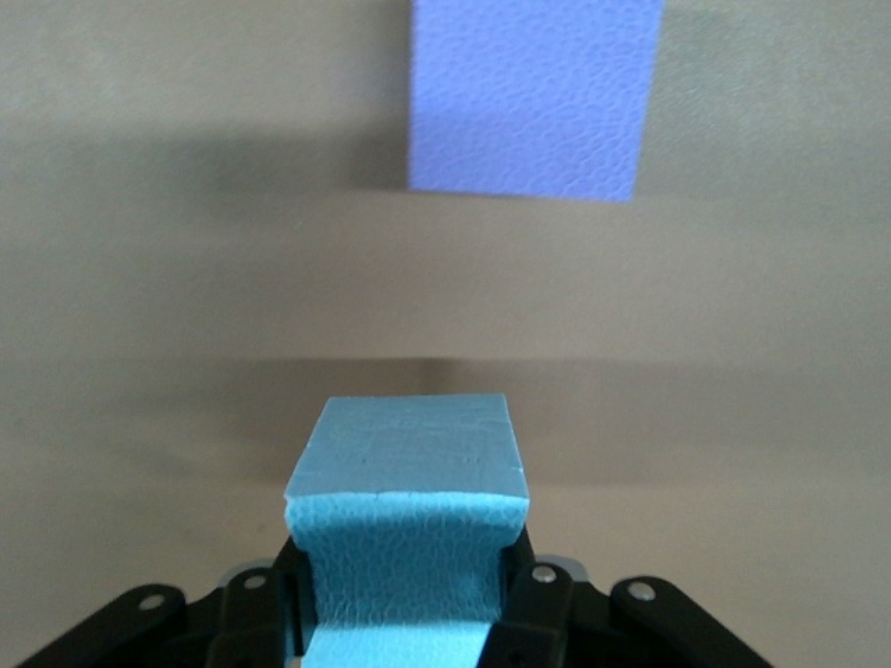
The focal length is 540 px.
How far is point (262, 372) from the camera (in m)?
0.21
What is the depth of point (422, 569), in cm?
13.1
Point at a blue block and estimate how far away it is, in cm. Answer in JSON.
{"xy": [408, 487], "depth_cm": 12.8}
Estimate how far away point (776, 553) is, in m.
0.25
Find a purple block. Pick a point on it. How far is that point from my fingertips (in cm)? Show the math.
Where the fingertips would meet: at (413, 532), depth: about 16.4 cm
Purple block: at (536, 91), depth: about 12.4 cm
Forward = object depth - fingertip depth = 12.4 - 16.4 = -4.0 cm
Right of the fingertips: about 3.1 cm
Down from the fingertips: about -11.6 cm
Total distance = sqrt(forward^2 + right^2 + down^2) = sqrt((-4.0)^2 + 3.1^2 + (-11.6)^2) = 12.7 cm
